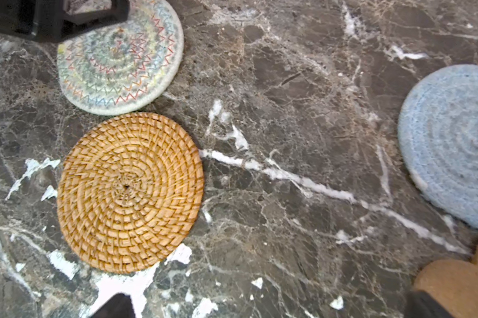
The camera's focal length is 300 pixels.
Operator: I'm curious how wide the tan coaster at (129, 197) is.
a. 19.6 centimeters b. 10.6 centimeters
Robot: b. 10.6 centimeters
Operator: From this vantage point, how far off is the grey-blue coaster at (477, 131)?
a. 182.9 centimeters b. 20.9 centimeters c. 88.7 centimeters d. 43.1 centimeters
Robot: b. 20.9 centimeters
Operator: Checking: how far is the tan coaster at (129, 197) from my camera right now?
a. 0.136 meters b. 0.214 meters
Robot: b. 0.214 meters
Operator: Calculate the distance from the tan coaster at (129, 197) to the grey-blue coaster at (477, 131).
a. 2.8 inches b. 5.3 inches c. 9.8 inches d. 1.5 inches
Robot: c. 9.8 inches
